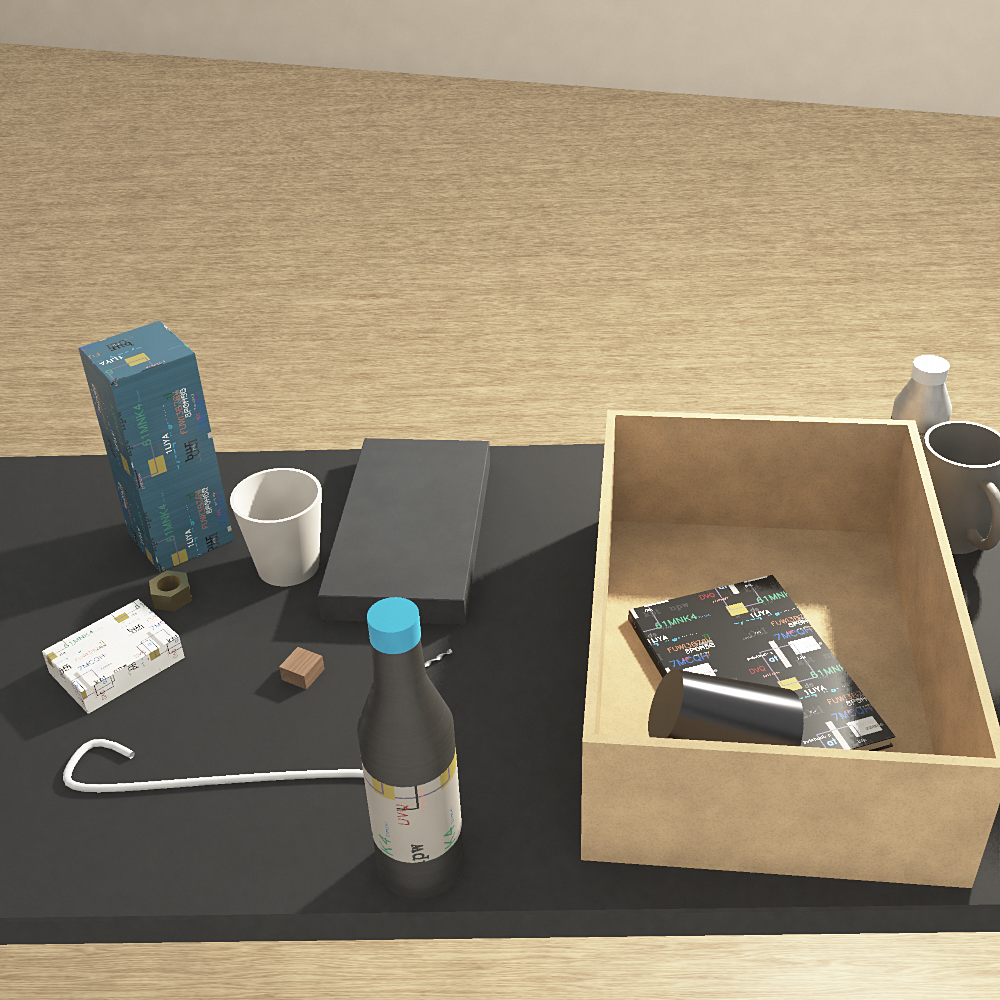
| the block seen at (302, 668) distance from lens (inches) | 39.1 |
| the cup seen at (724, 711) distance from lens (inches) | 32.8 |
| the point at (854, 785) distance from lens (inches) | 30.8 |
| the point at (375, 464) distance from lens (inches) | 46.7 |
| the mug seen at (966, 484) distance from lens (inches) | 41.5 |
